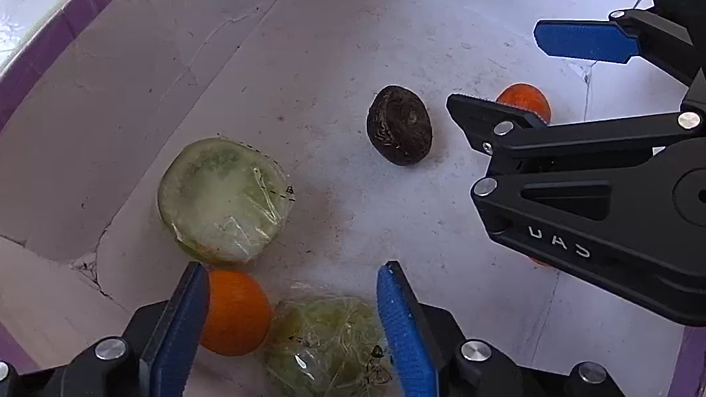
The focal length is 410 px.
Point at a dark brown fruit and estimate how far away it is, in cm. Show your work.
Location: (400, 126)
Opposite edges: (399, 86), (399, 165)
Apparent size = 165 − 86 = 79 px
Real size ≈ 4.2 cm
Distance from the camera = focal length × real size ÷ apparent size = 410 × 4.2 ÷ 79 = 21.8 cm
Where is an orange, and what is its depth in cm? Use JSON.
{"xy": [237, 311], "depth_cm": 15.3}
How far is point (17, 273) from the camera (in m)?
0.122
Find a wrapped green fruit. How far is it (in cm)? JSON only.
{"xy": [328, 357], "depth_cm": 14.4}
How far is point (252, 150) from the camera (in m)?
0.189
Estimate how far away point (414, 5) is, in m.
0.270
